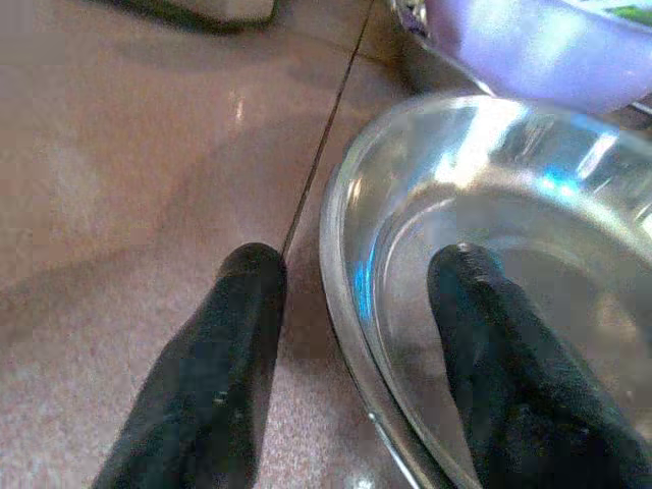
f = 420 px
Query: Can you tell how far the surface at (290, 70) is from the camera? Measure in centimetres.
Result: ~20.5 centimetres.
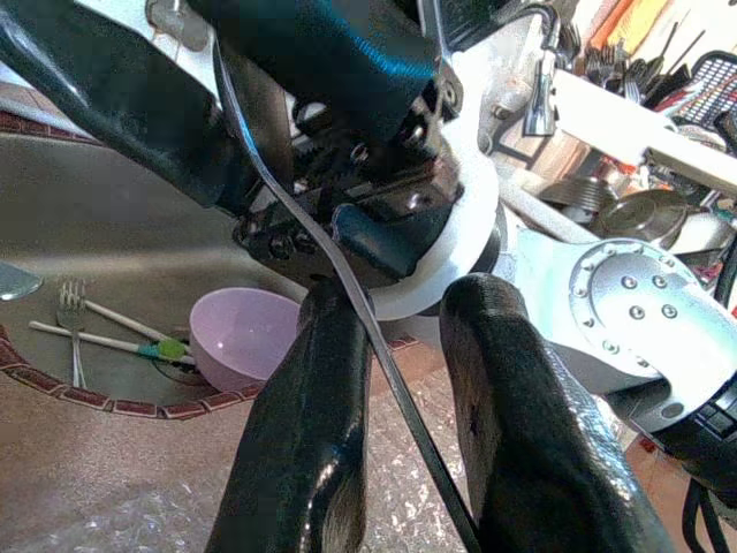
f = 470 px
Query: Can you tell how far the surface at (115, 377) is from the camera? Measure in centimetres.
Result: ~40.7 centimetres.
